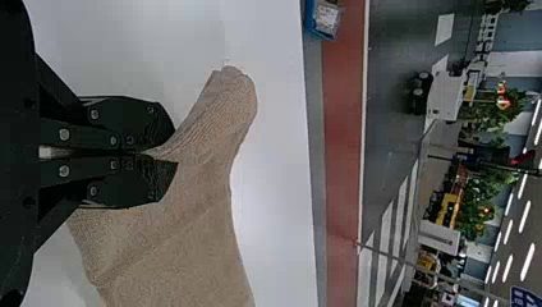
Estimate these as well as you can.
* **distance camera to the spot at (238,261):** 39.7 cm.
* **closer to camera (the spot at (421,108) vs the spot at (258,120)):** The spot at (258,120).
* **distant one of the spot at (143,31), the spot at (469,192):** The spot at (469,192).
